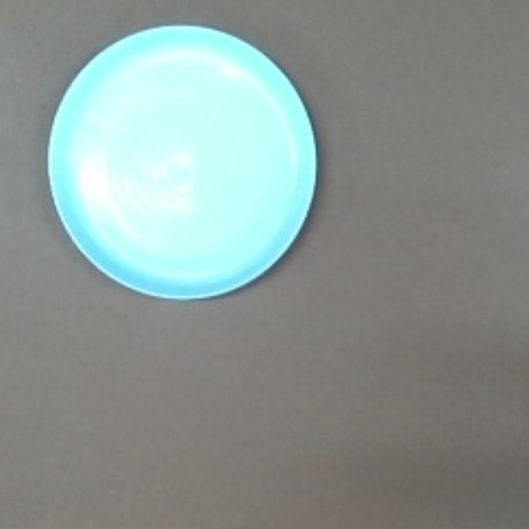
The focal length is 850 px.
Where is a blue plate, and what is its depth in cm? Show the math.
Position in the image: (181, 142)
Endpoints: (181, 27), (181, 297)
Size in pixels = 297 − 27 = 270 px
True size ≈ 18.3 cm
Distance from the camera = focal length × true size ÷ size in pixels = 850 × 18.3 ÷ 270 = 57.6 cm
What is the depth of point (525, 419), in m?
0.629
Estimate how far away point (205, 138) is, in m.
0.591
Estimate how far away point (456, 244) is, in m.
0.610
